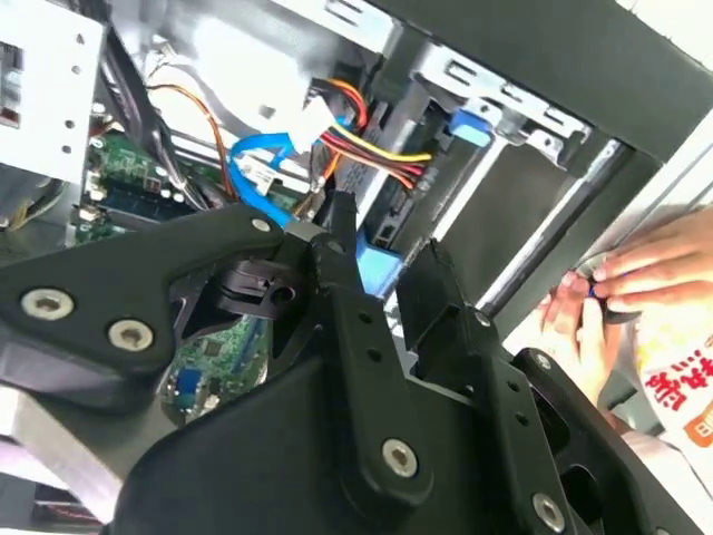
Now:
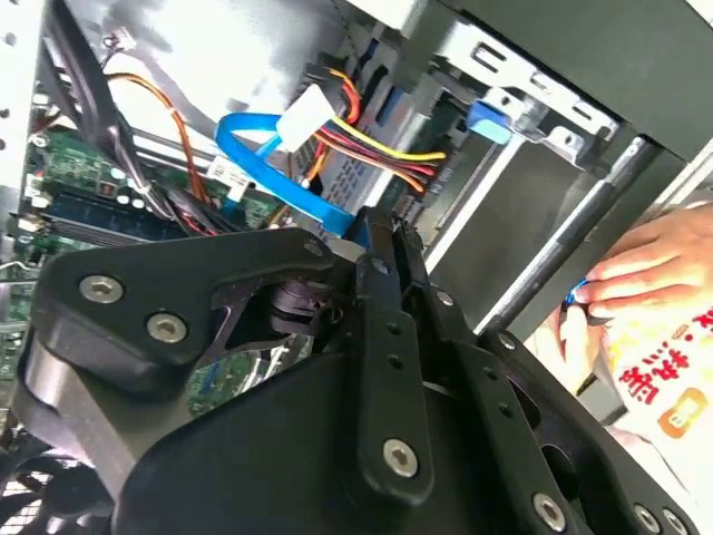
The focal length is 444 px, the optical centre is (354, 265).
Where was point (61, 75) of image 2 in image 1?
[113, 88]
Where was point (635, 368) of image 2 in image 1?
[663, 373]
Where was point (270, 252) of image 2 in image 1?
moved
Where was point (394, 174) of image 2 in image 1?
[389, 173]
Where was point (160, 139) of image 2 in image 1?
[199, 141]
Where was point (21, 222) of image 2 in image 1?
[82, 212]
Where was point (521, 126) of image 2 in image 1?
[506, 130]
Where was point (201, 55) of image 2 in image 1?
[234, 65]
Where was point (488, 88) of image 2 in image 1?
[465, 98]
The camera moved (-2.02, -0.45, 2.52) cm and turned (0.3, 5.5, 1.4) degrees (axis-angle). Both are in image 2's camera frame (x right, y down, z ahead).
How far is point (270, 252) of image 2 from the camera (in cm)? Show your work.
Same point in image 1: it moved, so can't triangulate
Depth ≈ 10.1 cm
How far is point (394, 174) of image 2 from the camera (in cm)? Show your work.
Same point in image 1: (389, 173)
Lens distortion: small
Without the rotation = (389, 173) rotated by (-0.3, -5.5, -1.4) degrees = (344, 175)
Parallax in x = 344 - 394 = -50 px
Pixels from centre = 344 - 354 = -10 px
Depth = (focal length * move right - pixels from centre * move ahead) / parallax = (444 * (-2.02) - (-10) * 2.52) / (-50) = (-896.88 - (-25.2)) / (-50) = -871.68 / (-50) = 17.4 cm
